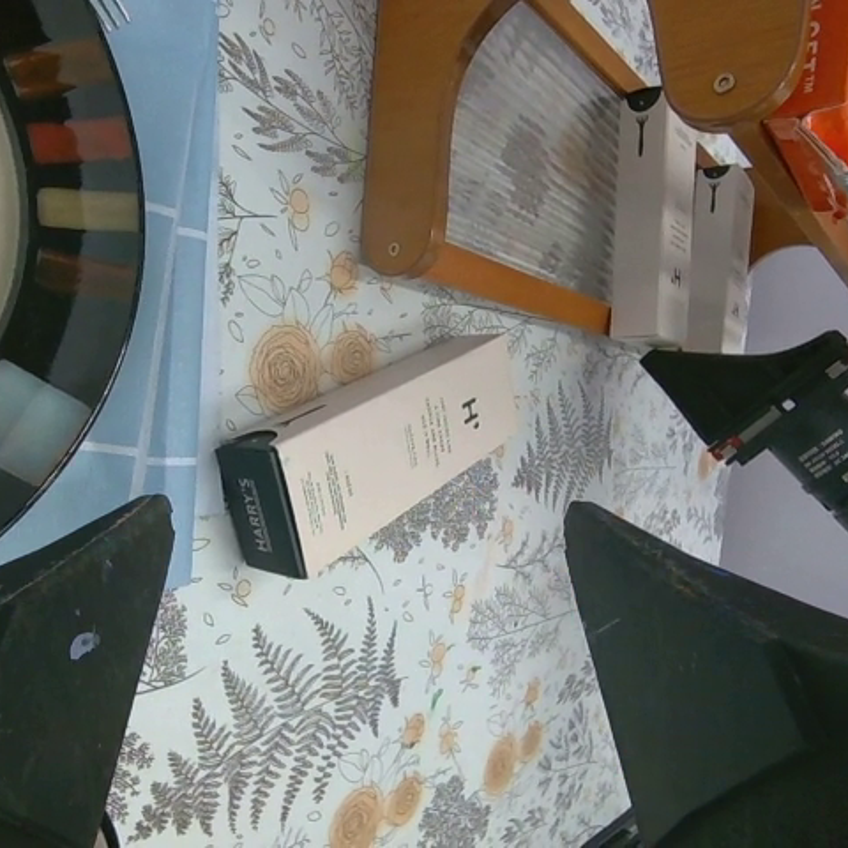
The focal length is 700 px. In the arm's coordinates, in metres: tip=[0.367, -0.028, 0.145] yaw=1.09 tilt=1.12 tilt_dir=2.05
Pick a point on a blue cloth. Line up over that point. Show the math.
Blue cloth: at (142, 446)
Going straight down, the gripper lands at: (97, 473)
Gap right in the image ≈ 0.014 m
Gap up in the image ≈ 0.007 m
Image right, in the arm's axes = (cos(yaw), sin(yaw)) = (cos(1.09), sin(1.09)) = (0.462, 0.887)
Image up, in the arm's axes = (-sin(yaw), cos(yaw)) = (-0.887, 0.462)
Move = gap right × image right + gap up × image up = 0.014 × (0.462, 0.887) + 0.007 × (-0.887, 0.462) = (0.000, 0.016) m
Goal = tip + move = (0.367, -0.028) + (0.000, 0.016) = (0.367, -0.012) m
Length of the move = √(0.000² + 0.016²) = 0.016 m
Lined up before moving (within 0.02 m)? 0.016 < 0.02, so yes
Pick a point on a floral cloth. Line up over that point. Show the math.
Floral cloth: at (405, 698)
Going straight down, the gripper lands at: (97, 473)
Gap right in the image ≈ 0.180 m
Gap up in the image ≈ -0.140 m
Image right, in the arm's axes = (cos(yaw), sin(yaw)) = (cos(1.09), sin(1.09)) = (0.462, 0.887)
Image up, in the arm's axes = (-sin(yaw), cos(yaw)) = (-0.887, 0.462)
Move = gap right × image right + gap up × image up = 0.180 × (0.462, 0.887) + (-0.140) × (-0.887, 0.462) = (0.207, 0.095) m
Goal = tip + move = (0.367, -0.028) + (0.207, 0.095) = (0.574, 0.067) m
Length of the move = √(0.207² + 0.095²) = 0.228 m
Lined up before moving (within 0.02 m)? 0.228 ≥ 0.02, so no
